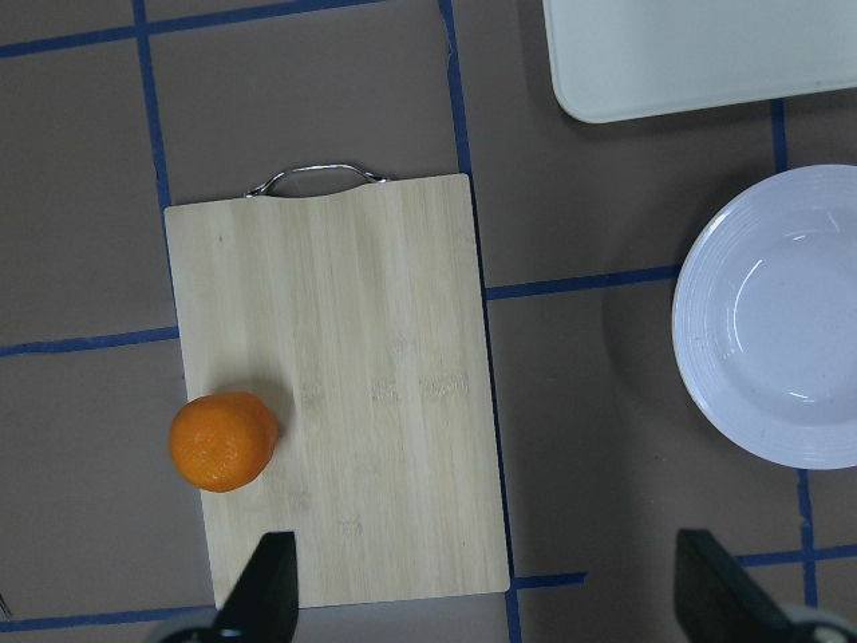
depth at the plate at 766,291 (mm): 478
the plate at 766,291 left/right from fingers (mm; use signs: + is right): 243
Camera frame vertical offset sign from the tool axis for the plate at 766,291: up
